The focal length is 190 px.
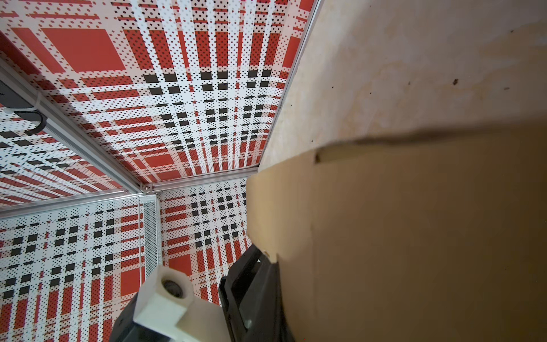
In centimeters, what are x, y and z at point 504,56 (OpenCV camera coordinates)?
(14.1, -6.4, 11.8)

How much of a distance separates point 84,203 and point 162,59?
0.630 meters

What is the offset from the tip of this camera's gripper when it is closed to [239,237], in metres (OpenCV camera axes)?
(-0.148, 0.212, 0.665)

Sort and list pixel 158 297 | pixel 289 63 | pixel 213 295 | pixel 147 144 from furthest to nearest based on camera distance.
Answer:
pixel 213 295
pixel 147 144
pixel 289 63
pixel 158 297

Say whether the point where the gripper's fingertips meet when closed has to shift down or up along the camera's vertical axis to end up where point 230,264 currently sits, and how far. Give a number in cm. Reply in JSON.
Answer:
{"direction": "down", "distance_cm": 29.1}

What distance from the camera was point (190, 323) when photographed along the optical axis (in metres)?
0.139

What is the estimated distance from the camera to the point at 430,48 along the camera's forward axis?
6.11 inches

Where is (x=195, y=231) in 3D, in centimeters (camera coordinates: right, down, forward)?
(-31.1, 23.0, 73.1)

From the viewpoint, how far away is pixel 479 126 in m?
0.133

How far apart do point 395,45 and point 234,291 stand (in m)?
0.268

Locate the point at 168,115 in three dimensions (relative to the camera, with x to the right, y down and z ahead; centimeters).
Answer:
(-26.5, -11.7, 46.4)

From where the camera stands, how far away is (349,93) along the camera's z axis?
24.8 centimetres

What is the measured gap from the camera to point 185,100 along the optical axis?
442 millimetres

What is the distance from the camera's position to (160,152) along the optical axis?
58.0cm

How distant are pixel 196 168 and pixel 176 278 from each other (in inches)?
24.93

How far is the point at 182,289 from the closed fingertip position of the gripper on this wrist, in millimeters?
94

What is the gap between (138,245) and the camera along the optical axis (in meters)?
0.670

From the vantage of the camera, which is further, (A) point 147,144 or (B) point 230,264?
(B) point 230,264

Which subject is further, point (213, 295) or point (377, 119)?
point (213, 295)

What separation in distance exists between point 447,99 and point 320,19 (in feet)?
0.709

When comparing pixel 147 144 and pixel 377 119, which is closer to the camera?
pixel 377 119

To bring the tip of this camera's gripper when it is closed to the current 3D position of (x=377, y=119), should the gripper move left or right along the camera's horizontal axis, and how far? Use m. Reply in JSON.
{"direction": "right", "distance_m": 0.112}

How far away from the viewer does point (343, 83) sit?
0.837 feet

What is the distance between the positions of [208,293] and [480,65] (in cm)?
81.4

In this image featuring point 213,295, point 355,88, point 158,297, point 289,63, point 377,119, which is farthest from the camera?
point 213,295

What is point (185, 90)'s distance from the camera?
0.420m

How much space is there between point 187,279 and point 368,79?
0.258m
